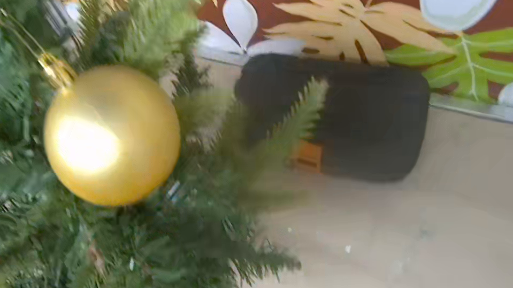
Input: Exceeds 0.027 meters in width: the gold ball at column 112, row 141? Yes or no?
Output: Yes
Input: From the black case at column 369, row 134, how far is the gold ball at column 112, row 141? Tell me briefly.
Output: Around 0.365 meters, point to point.
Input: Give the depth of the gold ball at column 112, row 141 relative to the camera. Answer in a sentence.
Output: The depth is 0.140 meters.
